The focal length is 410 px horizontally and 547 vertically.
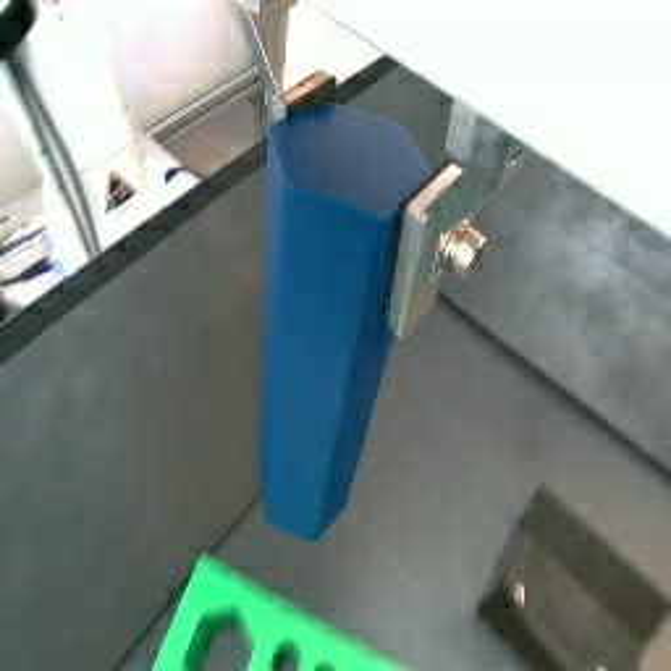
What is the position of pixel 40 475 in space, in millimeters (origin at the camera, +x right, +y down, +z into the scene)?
(-225, 81, 319)

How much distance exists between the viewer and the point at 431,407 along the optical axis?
1.560 feet

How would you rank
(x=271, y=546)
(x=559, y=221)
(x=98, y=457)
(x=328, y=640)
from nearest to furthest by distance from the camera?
(x=328, y=640)
(x=98, y=457)
(x=271, y=546)
(x=559, y=221)

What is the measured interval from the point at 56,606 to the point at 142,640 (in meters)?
0.076

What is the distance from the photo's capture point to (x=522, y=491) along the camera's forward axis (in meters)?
0.428

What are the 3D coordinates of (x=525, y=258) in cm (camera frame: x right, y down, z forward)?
(24.2, -7.4, 49.8)

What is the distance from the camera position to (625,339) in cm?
44.7

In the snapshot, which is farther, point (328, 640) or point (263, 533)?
point (263, 533)

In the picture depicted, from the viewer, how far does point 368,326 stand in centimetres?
13.5

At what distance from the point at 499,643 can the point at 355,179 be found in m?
0.372

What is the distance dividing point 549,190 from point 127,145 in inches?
19.78

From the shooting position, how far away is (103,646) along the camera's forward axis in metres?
0.343

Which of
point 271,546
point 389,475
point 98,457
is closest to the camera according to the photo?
point 98,457

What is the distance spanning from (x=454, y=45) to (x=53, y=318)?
0.352 m

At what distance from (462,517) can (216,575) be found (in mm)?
242

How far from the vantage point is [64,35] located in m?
0.396

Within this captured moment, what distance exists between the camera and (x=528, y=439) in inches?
17.96

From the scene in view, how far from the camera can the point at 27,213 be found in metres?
0.608

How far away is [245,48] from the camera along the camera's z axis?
94.9 cm

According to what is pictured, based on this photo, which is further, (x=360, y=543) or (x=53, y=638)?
(x=360, y=543)

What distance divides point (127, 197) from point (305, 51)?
536 mm

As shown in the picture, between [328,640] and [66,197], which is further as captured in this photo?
[66,197]

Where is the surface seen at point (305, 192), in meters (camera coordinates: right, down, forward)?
(-0.006, -0.029, 0.108)
